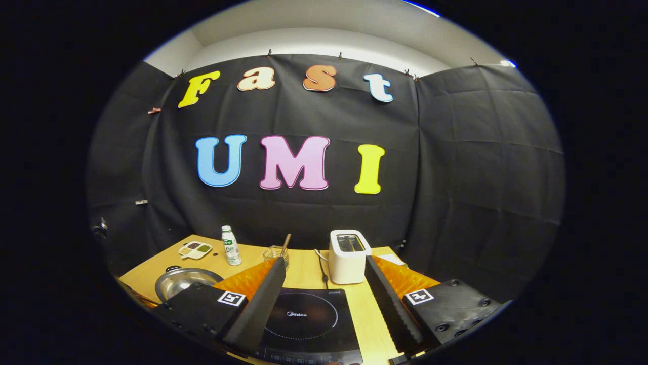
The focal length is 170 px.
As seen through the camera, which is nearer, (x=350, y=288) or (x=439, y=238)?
(x=350, y=288)

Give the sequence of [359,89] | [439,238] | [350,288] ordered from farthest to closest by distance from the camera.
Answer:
[359,89]
[439,238]
[350,288]

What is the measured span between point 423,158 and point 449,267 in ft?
2.649

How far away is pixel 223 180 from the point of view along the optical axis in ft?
2.526

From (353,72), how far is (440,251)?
141.7cm

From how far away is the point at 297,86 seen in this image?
2.569 ft

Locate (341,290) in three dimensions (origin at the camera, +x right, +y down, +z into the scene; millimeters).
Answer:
(51, 352, 392)

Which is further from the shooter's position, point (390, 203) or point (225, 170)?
point (390, 203)

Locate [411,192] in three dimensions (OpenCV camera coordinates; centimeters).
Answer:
(55.8, 4.2, 94.5)

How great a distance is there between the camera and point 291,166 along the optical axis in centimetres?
82.3

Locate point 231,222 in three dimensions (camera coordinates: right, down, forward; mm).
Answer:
(-543, 238, 810)

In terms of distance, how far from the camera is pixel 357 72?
2.766 feet

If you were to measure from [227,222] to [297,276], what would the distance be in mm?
568

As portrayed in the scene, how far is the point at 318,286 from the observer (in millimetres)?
461

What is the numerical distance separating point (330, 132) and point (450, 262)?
3.598 ft

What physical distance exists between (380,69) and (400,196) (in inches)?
43.46

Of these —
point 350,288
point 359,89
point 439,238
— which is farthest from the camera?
point 359,89

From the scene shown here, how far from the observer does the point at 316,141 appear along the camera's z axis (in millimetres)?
830

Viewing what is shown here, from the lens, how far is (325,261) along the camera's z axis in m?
0.644

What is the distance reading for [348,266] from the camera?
0.445 m

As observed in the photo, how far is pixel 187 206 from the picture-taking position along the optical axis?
0.704 meters

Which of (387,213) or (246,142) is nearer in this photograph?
(246,142)

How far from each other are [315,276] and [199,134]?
1.015 meters
